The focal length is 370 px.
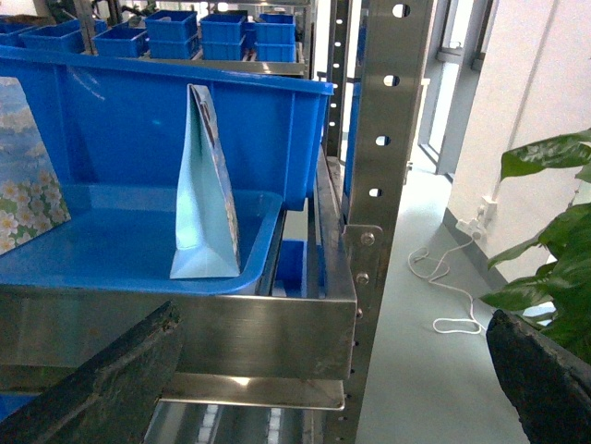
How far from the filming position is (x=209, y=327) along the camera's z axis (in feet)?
0.861

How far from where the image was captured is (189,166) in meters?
0.280

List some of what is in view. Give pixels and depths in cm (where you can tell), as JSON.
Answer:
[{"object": "white cable", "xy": [453, 288]}, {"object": "plant", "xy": [549, 232], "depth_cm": 88.8}]

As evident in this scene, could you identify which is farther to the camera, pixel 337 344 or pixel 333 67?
pixel 333 67

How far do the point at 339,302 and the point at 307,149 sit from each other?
27.1 cm

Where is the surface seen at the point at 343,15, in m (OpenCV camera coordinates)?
(0.094, -0.488, 0.843)

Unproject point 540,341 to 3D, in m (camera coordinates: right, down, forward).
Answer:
(0.053, 0.025, 0.082)

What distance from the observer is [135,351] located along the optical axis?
7.6 cm

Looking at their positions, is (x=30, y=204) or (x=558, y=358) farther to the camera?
(x=30, y=204)

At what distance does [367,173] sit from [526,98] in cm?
140.5

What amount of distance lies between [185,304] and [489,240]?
1705 mm

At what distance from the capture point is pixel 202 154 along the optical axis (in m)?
0.290

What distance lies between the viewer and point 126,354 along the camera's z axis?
0.075 metres

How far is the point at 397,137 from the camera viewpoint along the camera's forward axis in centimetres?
32.5

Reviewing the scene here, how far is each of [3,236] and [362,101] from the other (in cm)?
35.2

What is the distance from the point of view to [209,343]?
0.875ft

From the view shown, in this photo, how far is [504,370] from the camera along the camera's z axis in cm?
9.0

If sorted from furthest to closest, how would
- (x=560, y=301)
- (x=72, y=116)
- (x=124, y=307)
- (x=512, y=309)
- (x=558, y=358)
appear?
(x=512, y=309) > (x=560, y=301) > (x=72, y=116) > (x=124, y=307) > (x=558, y=358)
